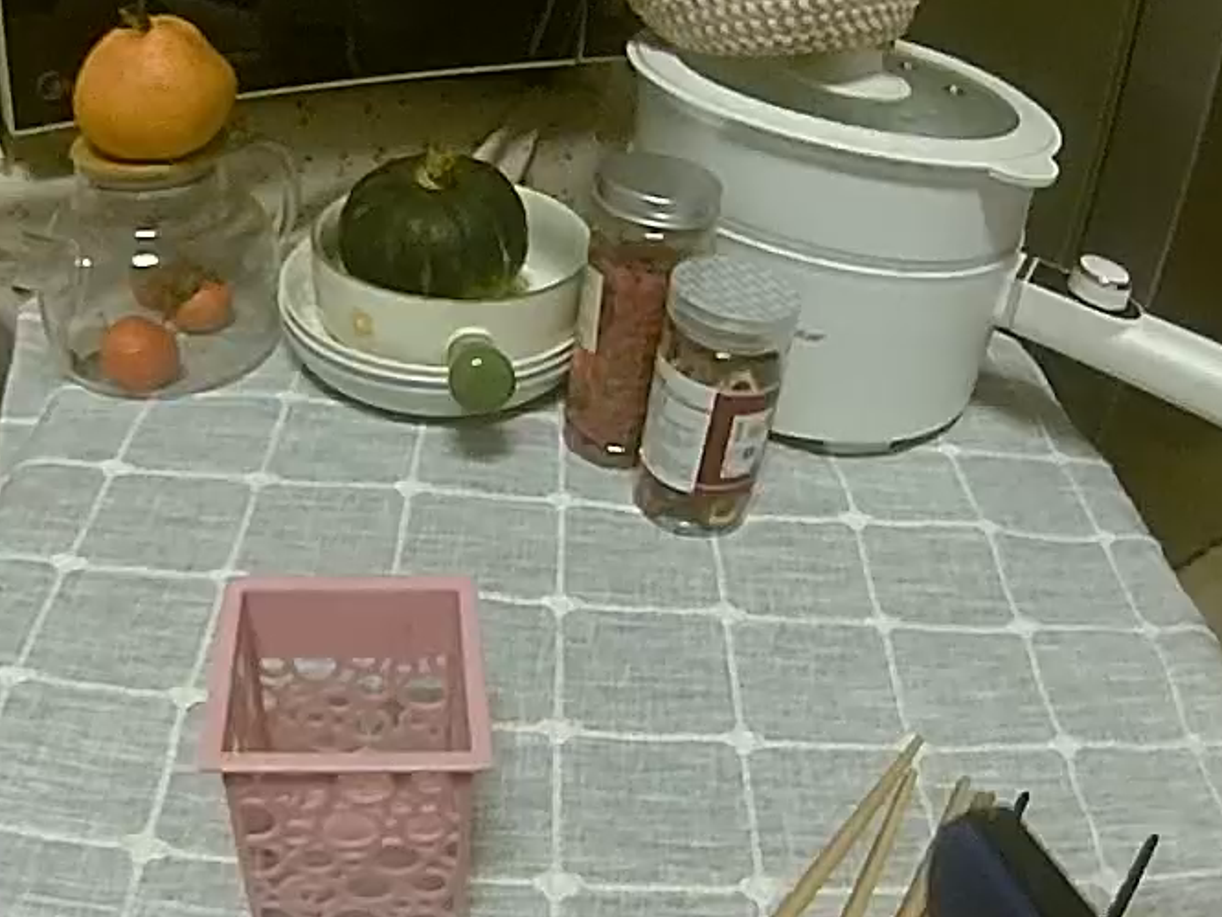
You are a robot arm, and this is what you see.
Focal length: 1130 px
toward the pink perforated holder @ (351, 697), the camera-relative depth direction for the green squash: closer
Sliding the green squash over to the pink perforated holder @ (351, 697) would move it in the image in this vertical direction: down.
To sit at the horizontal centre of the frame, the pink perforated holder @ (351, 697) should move right.
